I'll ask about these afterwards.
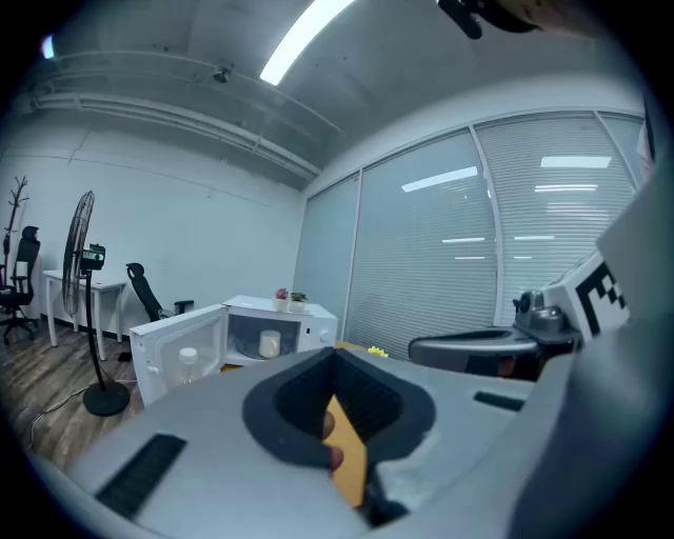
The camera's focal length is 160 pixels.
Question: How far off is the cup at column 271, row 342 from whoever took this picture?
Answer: around 0.56 m

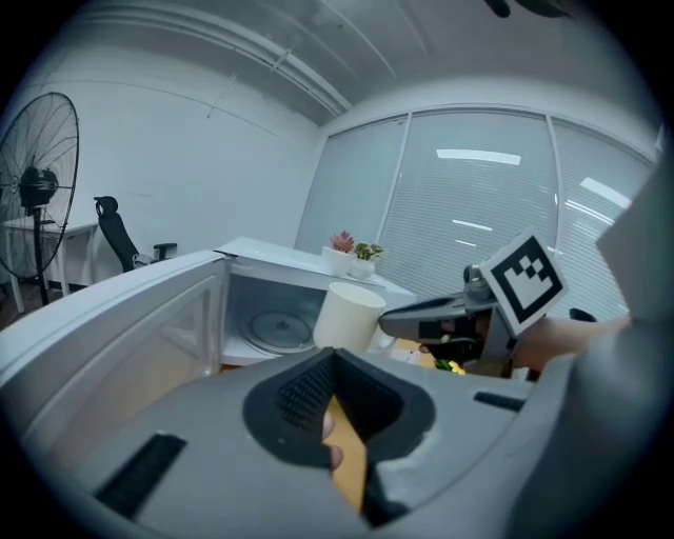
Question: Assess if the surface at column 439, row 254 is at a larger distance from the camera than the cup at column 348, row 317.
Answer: yes

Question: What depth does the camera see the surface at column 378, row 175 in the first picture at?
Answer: around 1.38 m

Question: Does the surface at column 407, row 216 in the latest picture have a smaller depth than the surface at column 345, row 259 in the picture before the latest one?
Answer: yes

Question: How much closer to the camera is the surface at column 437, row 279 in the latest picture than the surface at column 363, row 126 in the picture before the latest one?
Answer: 0.83 m

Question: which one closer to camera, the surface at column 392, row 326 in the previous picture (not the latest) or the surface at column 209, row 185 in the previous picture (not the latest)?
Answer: the surface at column 392, row 326 in the previous picture (not the latest)

